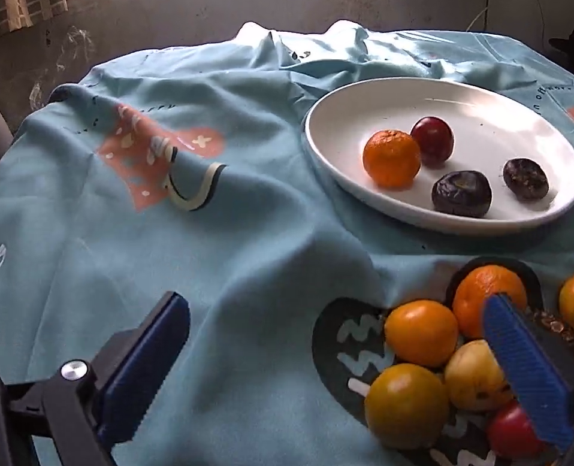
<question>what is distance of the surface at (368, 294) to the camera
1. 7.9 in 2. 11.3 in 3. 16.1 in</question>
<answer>1</answer>
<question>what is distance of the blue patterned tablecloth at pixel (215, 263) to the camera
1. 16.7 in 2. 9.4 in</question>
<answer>2</answer>
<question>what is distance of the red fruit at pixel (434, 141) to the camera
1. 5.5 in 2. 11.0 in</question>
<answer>2</answer>
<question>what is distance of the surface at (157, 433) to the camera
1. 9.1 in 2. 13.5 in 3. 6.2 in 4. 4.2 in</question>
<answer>3</answer>
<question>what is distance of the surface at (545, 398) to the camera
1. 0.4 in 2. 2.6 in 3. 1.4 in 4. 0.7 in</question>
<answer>2</answer>
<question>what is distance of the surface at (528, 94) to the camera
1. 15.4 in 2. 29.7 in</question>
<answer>1</answer>
